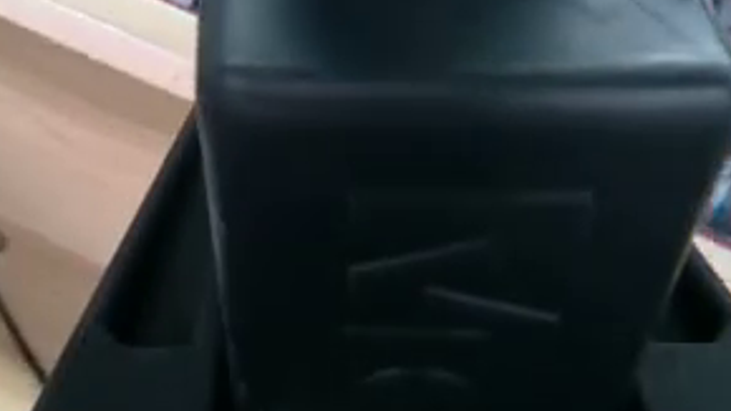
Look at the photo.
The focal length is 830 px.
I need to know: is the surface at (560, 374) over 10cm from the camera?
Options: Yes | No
No
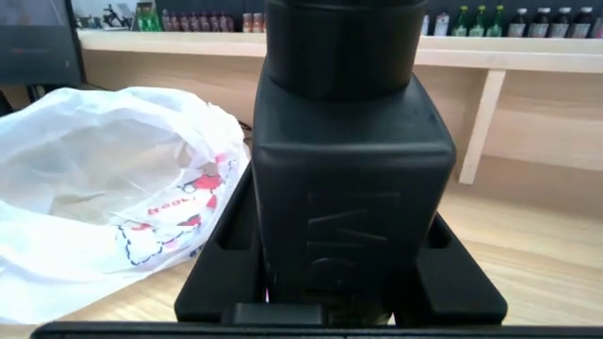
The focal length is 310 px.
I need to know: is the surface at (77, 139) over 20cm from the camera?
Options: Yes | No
Yes
